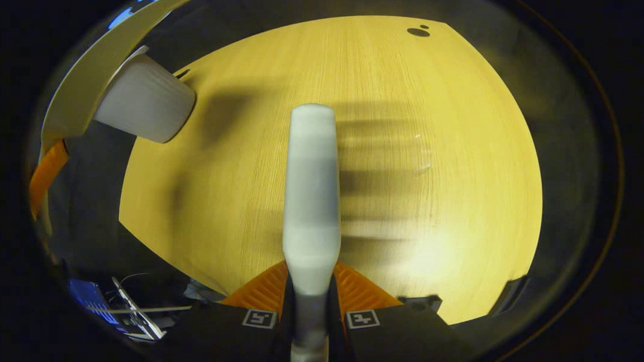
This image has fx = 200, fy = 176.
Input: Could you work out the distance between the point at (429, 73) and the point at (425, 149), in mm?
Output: 169 millimetres
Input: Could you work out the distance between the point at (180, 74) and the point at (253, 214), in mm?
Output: 701 millimetres
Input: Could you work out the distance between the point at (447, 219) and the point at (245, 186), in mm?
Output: 280 millimetres
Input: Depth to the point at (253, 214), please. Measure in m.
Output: 0.256 metres
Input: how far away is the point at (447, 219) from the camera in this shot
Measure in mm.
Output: 190 millimetres
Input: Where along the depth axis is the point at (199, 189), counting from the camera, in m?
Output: 0.296 metres
